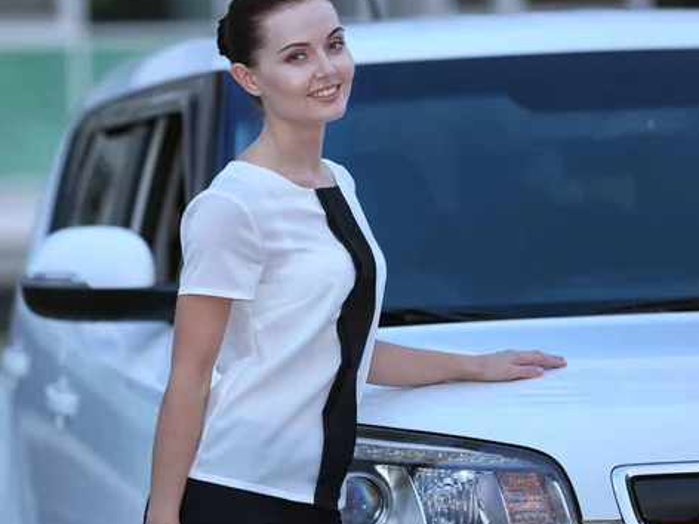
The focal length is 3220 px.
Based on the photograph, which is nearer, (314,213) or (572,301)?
(314,213)

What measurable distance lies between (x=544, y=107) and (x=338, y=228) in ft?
6.23

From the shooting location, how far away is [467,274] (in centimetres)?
578

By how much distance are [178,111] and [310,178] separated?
231 centimetres

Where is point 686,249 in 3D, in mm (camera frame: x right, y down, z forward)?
(618, -23, 5905)

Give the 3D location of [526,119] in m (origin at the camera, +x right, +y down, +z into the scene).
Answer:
(0.35, -0.28, 6.29)

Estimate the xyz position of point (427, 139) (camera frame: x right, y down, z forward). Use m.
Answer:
(0.15, -0.24, 6.20)

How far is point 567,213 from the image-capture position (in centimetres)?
603

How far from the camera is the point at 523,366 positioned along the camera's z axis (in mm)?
4758

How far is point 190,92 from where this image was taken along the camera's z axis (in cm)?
660

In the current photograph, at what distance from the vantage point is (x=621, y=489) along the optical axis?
433 cm

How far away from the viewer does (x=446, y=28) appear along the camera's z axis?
21.6 feet

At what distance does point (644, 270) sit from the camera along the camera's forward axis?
581 cm

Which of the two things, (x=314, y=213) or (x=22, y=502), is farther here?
(x=22, y=502)

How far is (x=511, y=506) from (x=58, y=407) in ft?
7.42

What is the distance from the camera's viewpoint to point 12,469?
7.09 m

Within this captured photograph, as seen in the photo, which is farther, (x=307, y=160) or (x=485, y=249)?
(x=485, y=249)

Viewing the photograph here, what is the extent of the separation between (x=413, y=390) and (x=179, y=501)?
55cm

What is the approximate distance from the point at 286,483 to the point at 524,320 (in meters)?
1.17

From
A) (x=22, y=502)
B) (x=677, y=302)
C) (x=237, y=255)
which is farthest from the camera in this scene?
(x=22, y=502)

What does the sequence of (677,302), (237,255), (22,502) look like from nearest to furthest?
1. (237,255)
2. (677,302)
3. (22,502)

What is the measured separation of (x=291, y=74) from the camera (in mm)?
4475

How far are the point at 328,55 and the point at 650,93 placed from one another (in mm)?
1930
